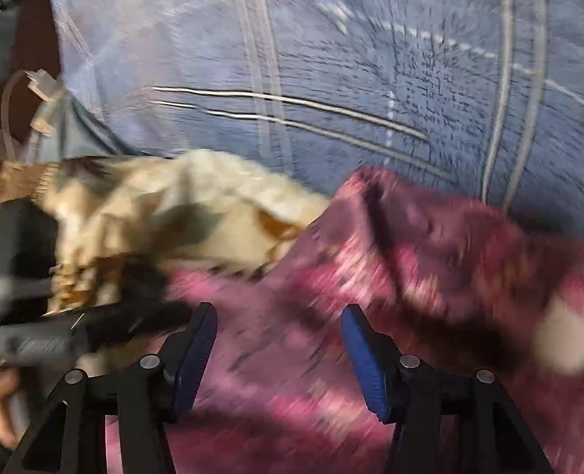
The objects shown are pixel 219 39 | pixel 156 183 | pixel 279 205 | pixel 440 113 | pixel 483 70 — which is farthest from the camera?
pixel 156 183

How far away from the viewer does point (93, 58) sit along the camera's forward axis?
8.81 inches

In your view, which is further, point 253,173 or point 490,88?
point 253,173

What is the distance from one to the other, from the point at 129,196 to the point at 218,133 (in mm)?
115

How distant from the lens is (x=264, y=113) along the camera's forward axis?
166 millimetres

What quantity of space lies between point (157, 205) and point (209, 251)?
70 mm

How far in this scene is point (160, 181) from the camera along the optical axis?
23.4 cm

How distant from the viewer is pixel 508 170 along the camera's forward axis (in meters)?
0.096

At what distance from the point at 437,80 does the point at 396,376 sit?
115 mm

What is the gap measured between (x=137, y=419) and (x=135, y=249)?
205 millimetres

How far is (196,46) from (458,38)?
163 mm

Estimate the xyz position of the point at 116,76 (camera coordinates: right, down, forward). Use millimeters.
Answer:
(-195, -183, 225)

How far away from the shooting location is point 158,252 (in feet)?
0.703

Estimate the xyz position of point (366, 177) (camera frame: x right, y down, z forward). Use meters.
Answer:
(0.042, -0.033, 0.148)

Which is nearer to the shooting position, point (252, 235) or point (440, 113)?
point (440, 113)

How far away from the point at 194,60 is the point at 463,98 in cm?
17.5

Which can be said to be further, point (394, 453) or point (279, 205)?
point (279, 205)

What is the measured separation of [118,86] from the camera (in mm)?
236

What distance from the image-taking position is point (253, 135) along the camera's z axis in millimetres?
185

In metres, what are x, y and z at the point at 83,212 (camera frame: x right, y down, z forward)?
(-0.238, -0.029, 0.250)

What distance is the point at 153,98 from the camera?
8.57 inches

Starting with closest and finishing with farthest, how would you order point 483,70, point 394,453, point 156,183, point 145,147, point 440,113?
point 394,453
point 483,70
point 440,113
point 156,183
point 145,147

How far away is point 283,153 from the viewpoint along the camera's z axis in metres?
0.182
